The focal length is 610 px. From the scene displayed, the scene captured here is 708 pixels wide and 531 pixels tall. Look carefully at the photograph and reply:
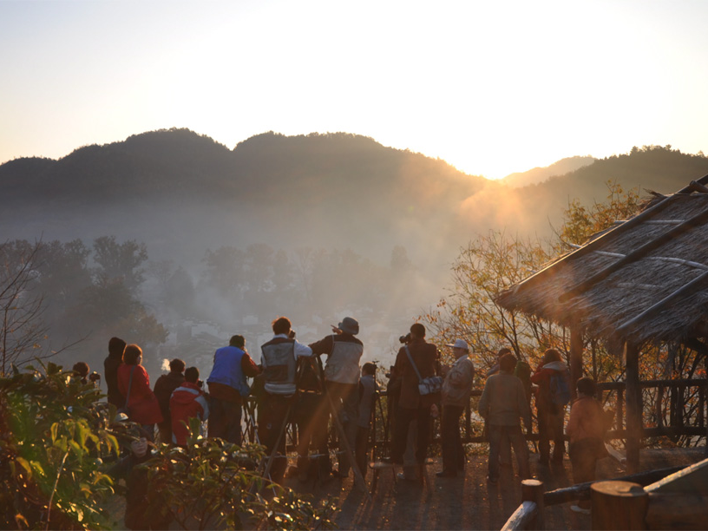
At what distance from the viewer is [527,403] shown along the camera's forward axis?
7.51 metres

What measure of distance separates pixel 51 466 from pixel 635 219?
8388mm

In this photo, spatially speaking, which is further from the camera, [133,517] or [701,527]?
[133,517]

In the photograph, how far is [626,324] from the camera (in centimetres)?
591

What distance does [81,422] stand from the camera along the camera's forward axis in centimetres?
236

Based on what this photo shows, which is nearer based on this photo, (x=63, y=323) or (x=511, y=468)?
(x=511, y=468)

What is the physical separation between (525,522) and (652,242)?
512 centimetres

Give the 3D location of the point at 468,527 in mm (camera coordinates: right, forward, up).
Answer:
(1198, 6339, -2745)

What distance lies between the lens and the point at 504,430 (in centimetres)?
743

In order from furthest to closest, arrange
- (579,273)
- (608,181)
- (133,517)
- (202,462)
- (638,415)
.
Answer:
(608,181) → (579,273) → (638,415) → (133,517) → (202,462)

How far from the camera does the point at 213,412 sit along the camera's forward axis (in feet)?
24.0

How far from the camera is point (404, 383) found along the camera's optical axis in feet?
24.5

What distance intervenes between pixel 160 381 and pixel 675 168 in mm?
44135

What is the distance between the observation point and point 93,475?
110 inches

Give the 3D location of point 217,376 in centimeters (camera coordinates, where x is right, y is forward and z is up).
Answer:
(-161, 718, -131)

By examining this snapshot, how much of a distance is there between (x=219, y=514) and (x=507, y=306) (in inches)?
235

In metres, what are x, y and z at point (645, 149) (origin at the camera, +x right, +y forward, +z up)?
(22.18, 45.72, 8.82)

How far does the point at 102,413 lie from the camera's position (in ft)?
9.55

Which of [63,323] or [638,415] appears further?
[63,323]

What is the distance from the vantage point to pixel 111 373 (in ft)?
23.6

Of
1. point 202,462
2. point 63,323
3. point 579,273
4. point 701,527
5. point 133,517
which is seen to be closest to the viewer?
point 701,527

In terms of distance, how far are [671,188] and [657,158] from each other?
245 inches

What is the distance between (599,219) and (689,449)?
299 inches
